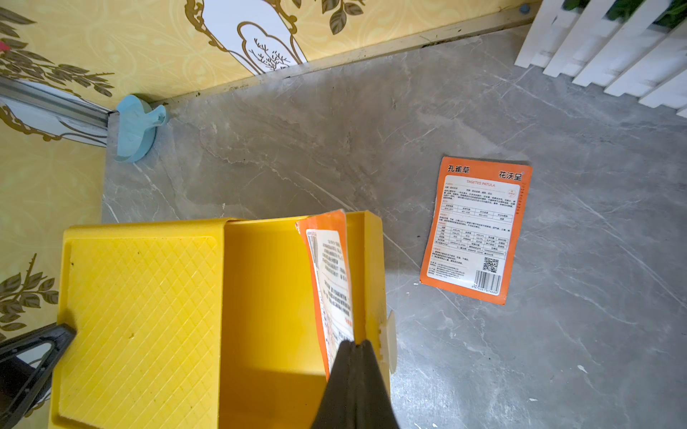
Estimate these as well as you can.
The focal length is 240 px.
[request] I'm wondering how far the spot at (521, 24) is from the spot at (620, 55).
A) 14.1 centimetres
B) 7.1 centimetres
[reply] A
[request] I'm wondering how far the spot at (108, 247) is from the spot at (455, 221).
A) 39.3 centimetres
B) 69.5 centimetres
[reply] A
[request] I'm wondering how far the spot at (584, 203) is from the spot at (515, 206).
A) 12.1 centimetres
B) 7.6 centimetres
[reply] B
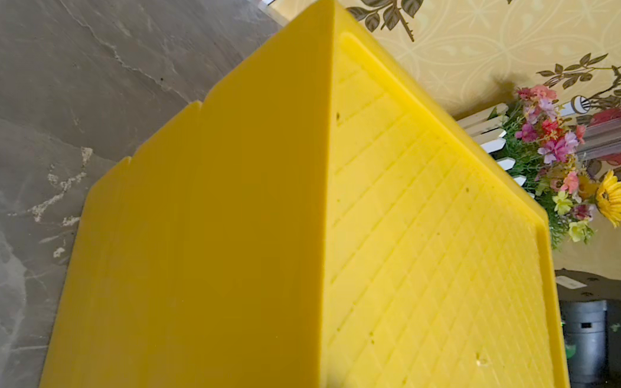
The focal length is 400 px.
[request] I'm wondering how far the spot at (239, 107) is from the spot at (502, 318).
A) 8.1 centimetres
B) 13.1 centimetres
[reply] B
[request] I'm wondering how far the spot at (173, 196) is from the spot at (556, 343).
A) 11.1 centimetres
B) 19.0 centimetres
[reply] B
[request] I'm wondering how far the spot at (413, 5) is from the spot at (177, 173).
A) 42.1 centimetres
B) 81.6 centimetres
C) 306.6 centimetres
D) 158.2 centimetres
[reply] A
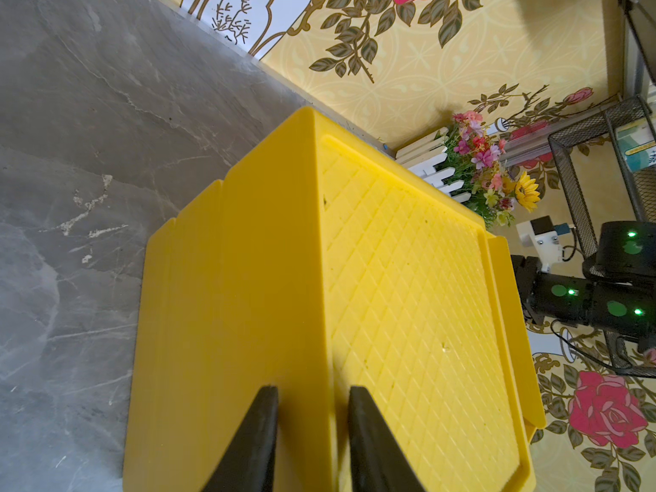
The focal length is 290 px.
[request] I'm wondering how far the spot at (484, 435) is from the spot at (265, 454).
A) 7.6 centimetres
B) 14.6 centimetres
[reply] B
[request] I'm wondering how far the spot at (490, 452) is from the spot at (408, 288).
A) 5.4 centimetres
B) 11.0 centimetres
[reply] B
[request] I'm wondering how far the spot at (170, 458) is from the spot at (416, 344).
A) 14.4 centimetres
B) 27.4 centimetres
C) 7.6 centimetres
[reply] A
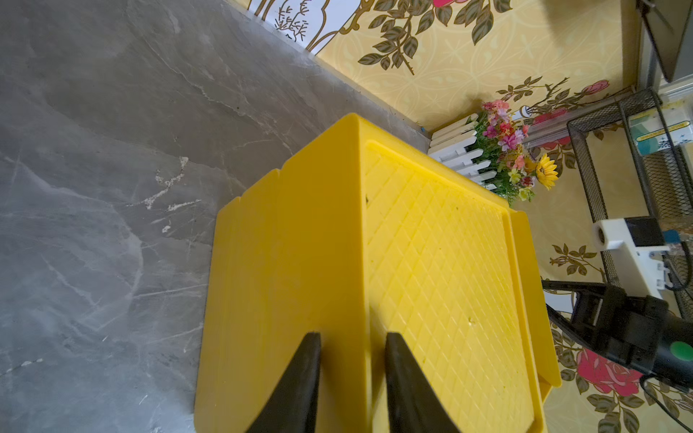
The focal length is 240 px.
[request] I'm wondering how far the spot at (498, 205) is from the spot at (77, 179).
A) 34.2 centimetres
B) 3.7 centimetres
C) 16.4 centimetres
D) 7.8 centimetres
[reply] A
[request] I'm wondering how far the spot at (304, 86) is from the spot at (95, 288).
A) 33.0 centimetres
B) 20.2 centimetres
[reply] A
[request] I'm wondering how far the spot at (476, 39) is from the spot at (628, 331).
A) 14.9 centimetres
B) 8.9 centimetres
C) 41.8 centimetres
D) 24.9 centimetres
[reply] C
